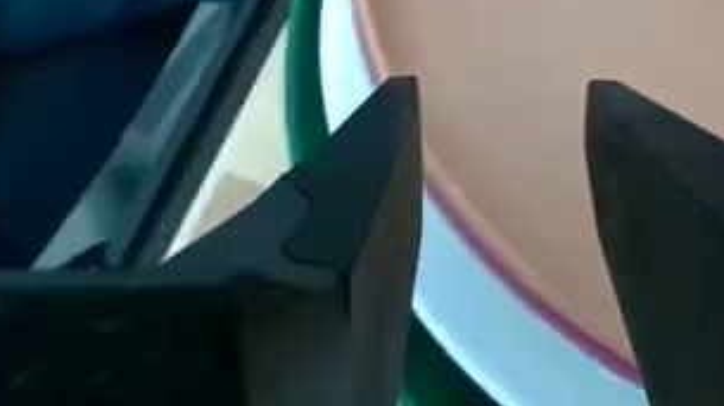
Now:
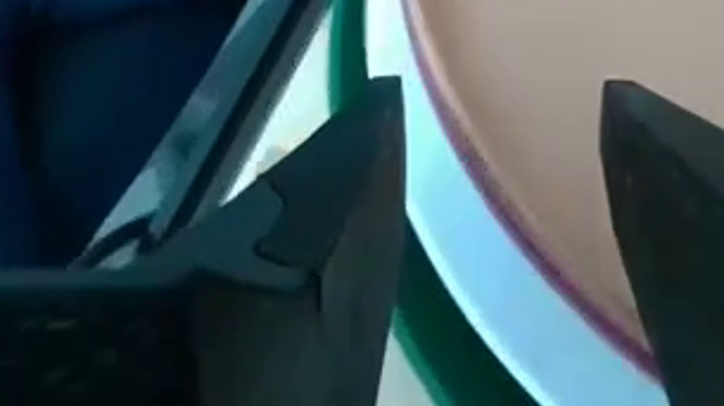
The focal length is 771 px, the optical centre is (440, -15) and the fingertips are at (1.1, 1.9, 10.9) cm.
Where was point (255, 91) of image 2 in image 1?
[210, 114]
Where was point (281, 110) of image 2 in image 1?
[235, 135]
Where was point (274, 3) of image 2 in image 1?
[209, 34]
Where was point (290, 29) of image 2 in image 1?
[244, 51]
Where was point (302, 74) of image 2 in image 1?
[255, 98]
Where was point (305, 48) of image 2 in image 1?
[260, 70]
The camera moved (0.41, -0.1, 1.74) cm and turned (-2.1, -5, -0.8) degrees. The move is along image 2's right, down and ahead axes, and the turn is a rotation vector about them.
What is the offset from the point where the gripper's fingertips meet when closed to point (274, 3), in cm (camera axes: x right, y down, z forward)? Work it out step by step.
In image 1: (209, 34)
Lens distortion: small
Without the rotation = (209, 34) rotated by (2.1, 5, 0.8) degrees = (280, 2)
Shift in x = 280 − 274 = 6 px, too small to triangulate
Depth ≈ 26.4 cm
Right of the camera = (x − centre x) × depth / focal length = (274 − 440) × 26.4 / 771 = -5.7 cm
Down from the camera = (y − centre y) × depth / focal length = (3 − (-15)) × 26.4 / 771 = 0.6 cm
Offset = (right, down, depth) − fingertips = (-5.7, 0.6, 26.4) − (1.1, 1.9, 10.9) = (-6.8, -1.3, 15.5) cm
Between the fingers? no
